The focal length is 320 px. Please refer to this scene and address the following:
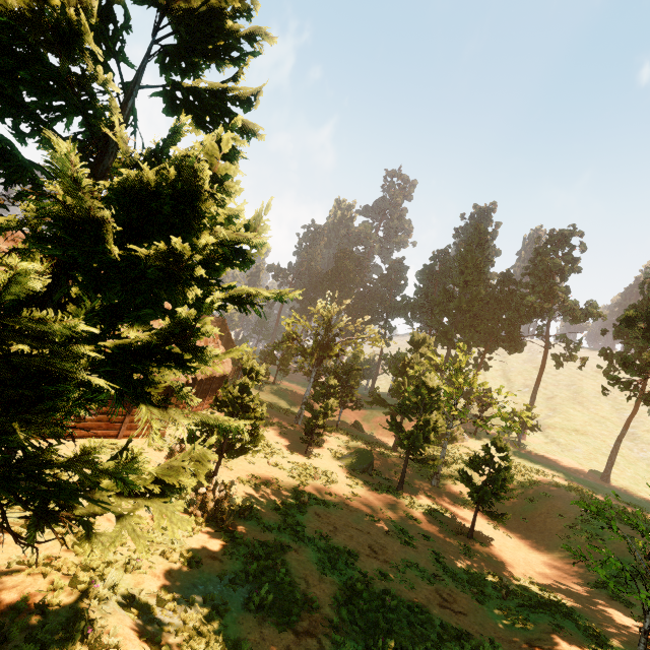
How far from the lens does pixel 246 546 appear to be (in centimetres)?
1139

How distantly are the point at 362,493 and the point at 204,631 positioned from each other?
1466 cm

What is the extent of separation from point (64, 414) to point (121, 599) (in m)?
8.23

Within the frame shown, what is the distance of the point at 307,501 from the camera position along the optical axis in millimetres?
16672

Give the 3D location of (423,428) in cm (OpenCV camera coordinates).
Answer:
(692, 728, 2294)

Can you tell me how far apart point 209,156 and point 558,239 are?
55.1m

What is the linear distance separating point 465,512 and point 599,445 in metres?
35.7

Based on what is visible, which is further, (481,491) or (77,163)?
(481,491)

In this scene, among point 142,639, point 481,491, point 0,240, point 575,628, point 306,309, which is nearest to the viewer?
point 142,639

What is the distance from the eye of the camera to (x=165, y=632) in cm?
726

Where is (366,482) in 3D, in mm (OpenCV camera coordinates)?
(2887, 11085, 22812)

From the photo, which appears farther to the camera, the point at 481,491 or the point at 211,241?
the point at 481,491

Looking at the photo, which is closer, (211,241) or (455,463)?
(211,241)

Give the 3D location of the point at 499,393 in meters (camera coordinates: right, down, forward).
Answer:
(13.93, 5.48, 25.98)

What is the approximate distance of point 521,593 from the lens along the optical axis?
1431 cm

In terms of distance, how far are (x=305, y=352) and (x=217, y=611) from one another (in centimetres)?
2629

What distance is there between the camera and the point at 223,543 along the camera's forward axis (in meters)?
11.1

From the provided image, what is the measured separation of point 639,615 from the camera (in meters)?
14.5

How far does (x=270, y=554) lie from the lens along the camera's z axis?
1134 cm

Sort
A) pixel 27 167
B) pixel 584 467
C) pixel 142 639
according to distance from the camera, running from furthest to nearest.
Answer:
pixel 584 467 → pixel 142 639 → pixel 27 167

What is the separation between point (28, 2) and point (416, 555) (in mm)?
19399

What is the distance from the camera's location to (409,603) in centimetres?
1133

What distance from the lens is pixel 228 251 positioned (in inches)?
150
